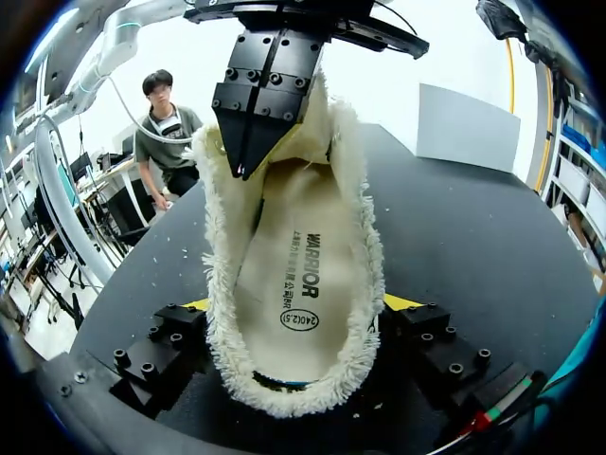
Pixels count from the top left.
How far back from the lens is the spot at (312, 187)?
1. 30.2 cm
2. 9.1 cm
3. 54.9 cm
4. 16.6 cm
4
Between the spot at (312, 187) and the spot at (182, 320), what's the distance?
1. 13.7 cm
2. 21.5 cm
1
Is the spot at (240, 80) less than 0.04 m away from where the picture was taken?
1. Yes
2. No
2
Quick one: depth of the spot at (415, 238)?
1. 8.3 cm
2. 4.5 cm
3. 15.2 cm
3
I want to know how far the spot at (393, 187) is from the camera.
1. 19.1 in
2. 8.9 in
2
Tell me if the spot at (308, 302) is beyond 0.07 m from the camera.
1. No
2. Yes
2
